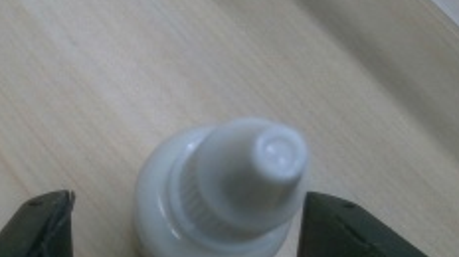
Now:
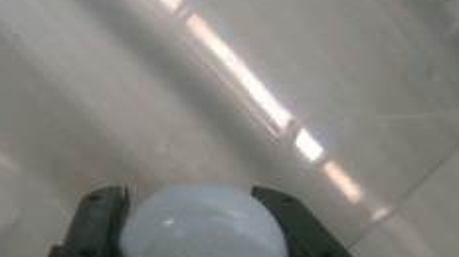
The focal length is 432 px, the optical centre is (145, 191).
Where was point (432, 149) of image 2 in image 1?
out of view
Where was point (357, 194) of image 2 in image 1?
out of view
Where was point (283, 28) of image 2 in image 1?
out of view
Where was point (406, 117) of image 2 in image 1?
out of view
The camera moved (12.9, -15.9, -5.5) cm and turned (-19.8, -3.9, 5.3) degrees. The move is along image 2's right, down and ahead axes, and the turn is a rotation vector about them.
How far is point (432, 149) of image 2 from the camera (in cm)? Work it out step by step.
In image 1: out of view, so can't triangulate
Depth by eye: about 14.7 cm
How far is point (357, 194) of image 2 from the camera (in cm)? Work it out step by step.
In image 1: out of view, so can't triangulate
Depth by eye: about 15.1 cm
